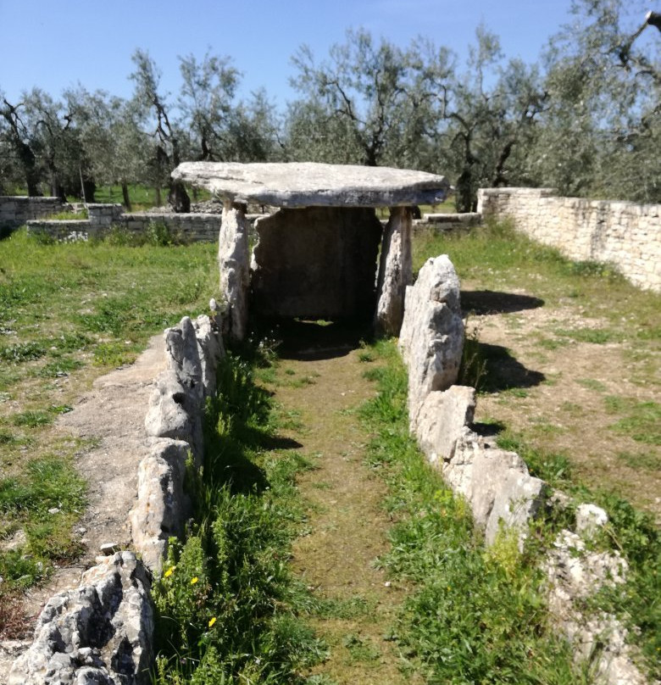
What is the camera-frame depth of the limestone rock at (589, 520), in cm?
406.2
